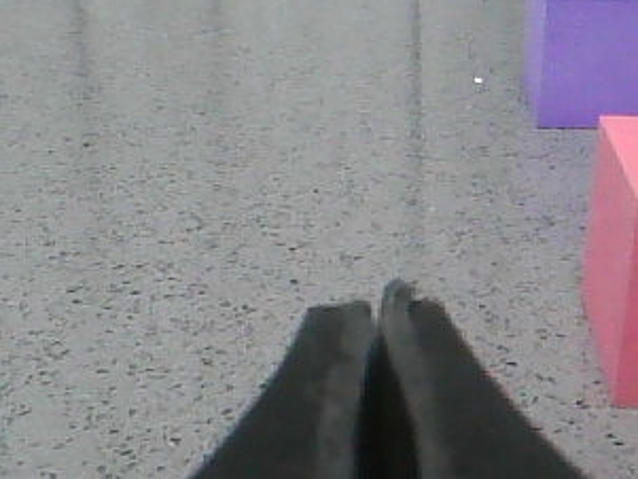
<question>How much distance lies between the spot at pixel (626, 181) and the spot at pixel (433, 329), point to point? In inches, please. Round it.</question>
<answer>approximately 7 inches</answer>
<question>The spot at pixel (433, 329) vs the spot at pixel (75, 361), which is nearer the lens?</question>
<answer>the spot at pixel (433, 329)</answer>
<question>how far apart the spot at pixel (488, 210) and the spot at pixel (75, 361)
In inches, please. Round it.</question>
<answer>approximately 6 inches</answer>
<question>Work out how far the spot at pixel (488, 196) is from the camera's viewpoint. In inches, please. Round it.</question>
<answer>approximately 15 inches</answer>
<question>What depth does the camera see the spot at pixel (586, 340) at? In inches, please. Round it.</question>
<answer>approximately 12 inches</answer>
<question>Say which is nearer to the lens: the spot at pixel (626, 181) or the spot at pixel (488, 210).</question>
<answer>the spot at pixel (626, 181)</answer>
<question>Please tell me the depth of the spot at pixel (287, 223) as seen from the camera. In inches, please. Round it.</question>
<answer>approximately 15 inches</answer>
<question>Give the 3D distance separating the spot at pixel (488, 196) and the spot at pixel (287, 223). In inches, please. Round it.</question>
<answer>approximately 3 inches</answer>
